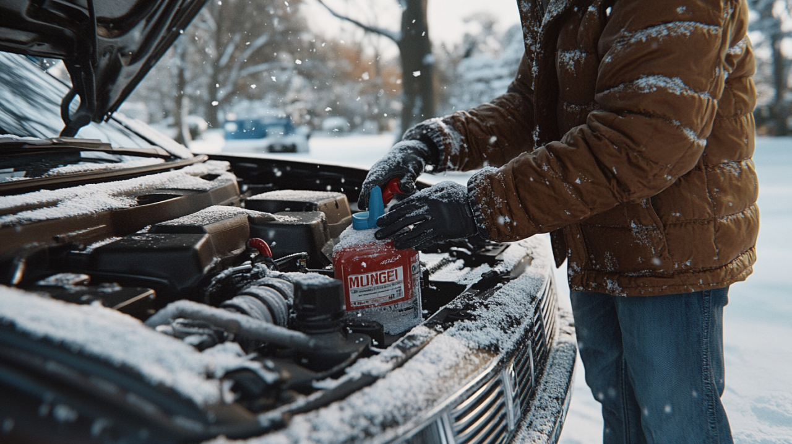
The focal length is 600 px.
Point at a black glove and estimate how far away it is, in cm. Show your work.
Location: (429, 217)
Opposite edges: (375, 233), (469, 205)
Apparent size = √((469 − 375)² + (233 − 205)²) = 98 px
Physical size ≈ 19.1 cm
Depth = focal length × physical size ÷ apparent size = 600 × 19.1 ÷ 98 = 116.9 cm
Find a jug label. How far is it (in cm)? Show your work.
Location: (376, 287)
Opposite edges: (349, 293), (403, 282)
Apparent size = √((403 − 349)² + (293 − 282)²) = 55 px
Physical size ≈ 10.5 cm
Depth = focal length × physical size ÷ apparent size = 600 × 10.5 ÷ 55 = 114.5 cm
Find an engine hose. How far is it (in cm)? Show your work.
Location: (232, 324)
Opposite edges: (157, 311), (318, 343)
Apparent size = √((318 − 157)² + (343 − 311)²) = 164 px
Physical size ≈ 25.2 cm
Depth = focal length × physical size ÷ apparent size = 600 × 25.2 ÷ 164 = 92.2 cm
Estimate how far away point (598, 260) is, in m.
1.264
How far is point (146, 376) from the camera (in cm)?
73.5
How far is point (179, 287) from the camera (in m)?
1.119
